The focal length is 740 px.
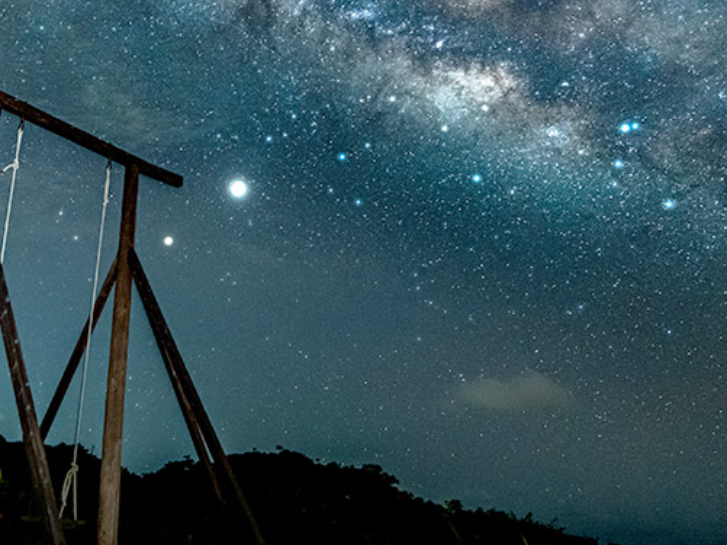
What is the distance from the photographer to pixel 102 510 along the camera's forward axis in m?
8.12

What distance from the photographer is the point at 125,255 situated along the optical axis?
353 inches

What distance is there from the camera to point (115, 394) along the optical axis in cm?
871

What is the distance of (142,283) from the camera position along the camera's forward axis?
8979mm

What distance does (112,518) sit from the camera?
8.19 meters

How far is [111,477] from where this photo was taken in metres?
8.42

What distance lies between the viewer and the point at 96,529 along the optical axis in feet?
26.5

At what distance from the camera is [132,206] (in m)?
9.15
